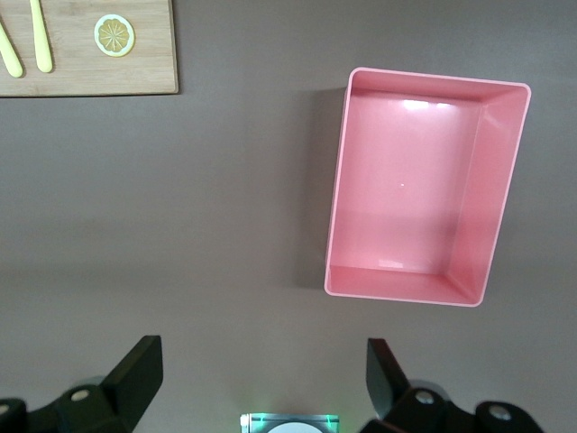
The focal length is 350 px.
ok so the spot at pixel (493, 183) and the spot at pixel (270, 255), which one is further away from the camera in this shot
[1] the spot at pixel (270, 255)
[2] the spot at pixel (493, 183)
1
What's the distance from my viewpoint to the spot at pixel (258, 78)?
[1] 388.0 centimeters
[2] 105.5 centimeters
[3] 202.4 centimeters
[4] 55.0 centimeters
4
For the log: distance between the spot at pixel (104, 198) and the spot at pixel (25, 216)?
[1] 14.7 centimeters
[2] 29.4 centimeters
1
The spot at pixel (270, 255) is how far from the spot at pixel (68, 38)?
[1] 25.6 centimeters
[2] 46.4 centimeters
2
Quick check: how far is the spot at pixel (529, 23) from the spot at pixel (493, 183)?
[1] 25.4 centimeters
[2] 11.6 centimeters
1
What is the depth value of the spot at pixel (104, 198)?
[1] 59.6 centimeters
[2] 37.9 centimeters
1
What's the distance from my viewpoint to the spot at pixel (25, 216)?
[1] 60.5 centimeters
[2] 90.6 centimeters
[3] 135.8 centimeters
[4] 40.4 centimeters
1
